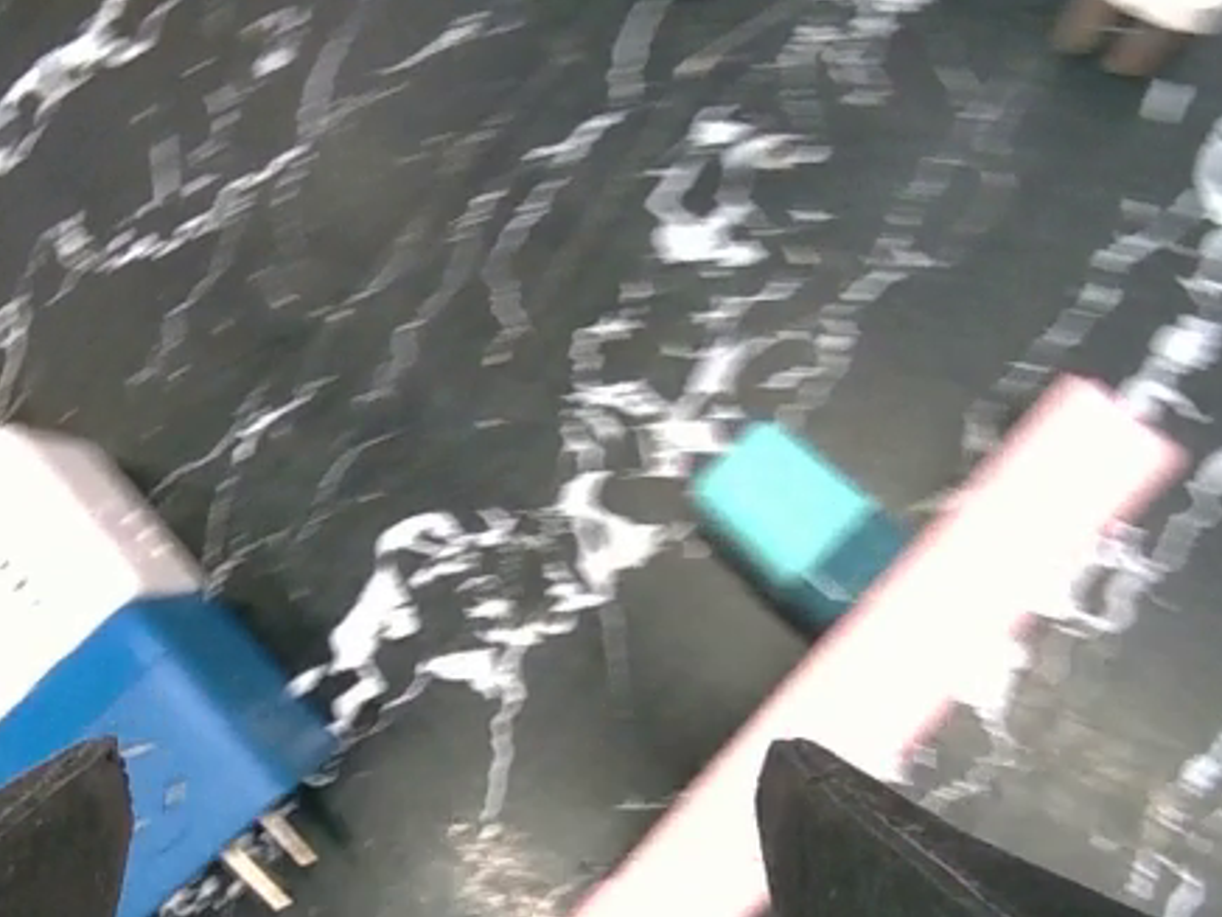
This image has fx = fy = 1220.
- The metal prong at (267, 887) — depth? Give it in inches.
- Approx. 13.2 in
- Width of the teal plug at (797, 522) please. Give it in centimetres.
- Approx. 4.3 cm
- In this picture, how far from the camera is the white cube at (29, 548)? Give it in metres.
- Approx. 0.300 m
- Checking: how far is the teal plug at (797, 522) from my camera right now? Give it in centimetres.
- Approx. 27.2 cm
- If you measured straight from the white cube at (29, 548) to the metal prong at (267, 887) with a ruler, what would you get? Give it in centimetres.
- Approx. 11.2 cm
